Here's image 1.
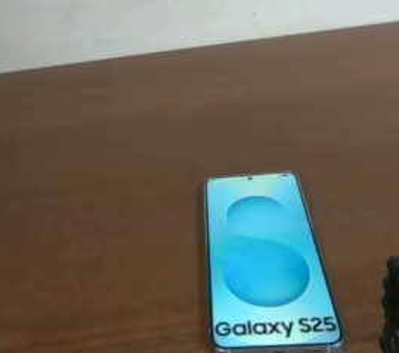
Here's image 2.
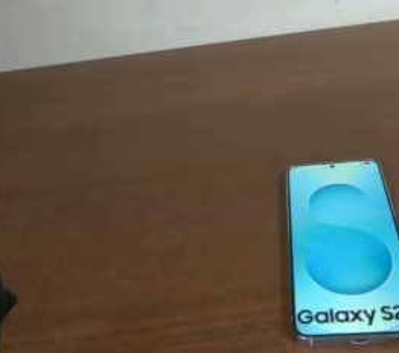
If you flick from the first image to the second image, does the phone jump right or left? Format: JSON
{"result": "right"}
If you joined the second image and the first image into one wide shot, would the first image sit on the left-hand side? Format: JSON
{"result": "no"}
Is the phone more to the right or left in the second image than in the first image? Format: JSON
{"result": "right"}
